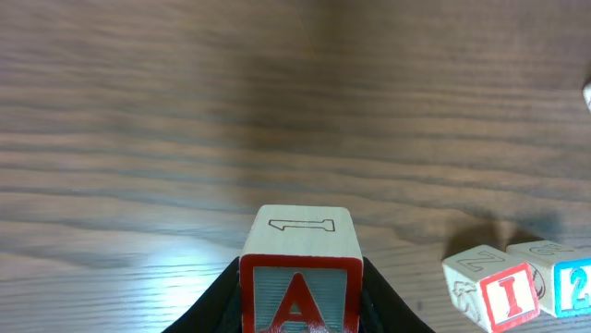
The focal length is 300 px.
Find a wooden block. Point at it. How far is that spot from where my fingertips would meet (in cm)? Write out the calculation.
Where the fingertips would meet: at (294, 273), depth ≈ 9.5 cm
Wooden block: at (560, 264), depth ≈ 15.2 cm
Ahead = object depth − fingertip depth = 15.2 − 9.5 = 5.7 cm
Right of the fingertips ≈ 13.6 cm
Down from the fingertips ≈ 1.6 cm
Total distance = √(ahead² + right² + down²) = √(5.7² + 13.6² + 1.6²) = 14.8 cm
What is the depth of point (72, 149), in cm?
14.7
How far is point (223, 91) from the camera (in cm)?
15.6
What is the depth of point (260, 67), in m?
0.158
